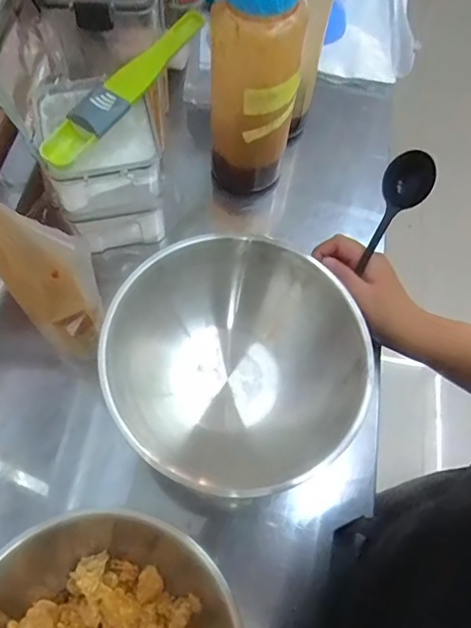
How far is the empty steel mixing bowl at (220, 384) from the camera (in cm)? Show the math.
Edge pixels: (98, 367), (375, 367)
Actual size ≈ 22.7 cm
Apparent size = 375 - 98 = 277 px
Focal length ≈ 500 px
Distance from the camera = focal length · actual size / apparent size = 500 · 22.7 / 277 = 41.0 cm
